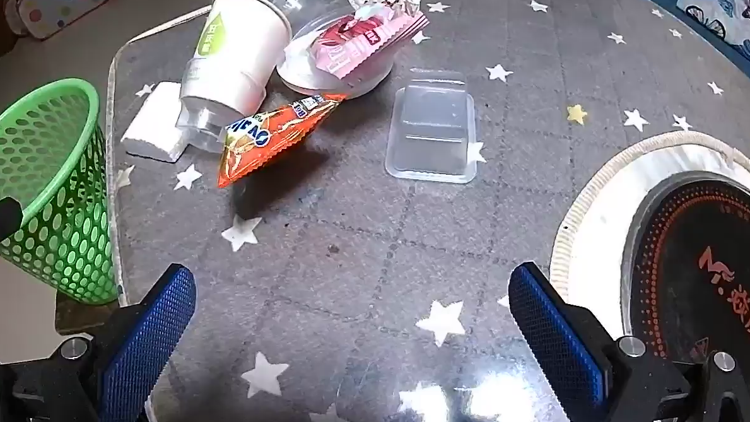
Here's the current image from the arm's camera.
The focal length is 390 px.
How far is it from the white folded tissue at (155, 123) over to the table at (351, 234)?
(A) 6.8in
(B) 3.5in
Answer: A
What is the true length of the orange snack bag, not its size in pixels?
(A) 2.9in
(B) 4.2in
(C) 5.9in
(D) 8.4in
Answer: A
Which of the white paper cup or the orange snack bag is the shorter distance from the camera?
(A) the orange snack bag
(B) the white paper cup
Answer: A
Tell me the distance from the viewpoint to the table.
(A) 4.1in
(B) 8.9in
(C) 1.9in
Answer: B
Depth reading at the pink wrapper?
(A) 5.4in
(B) 8.8in
Answer: B
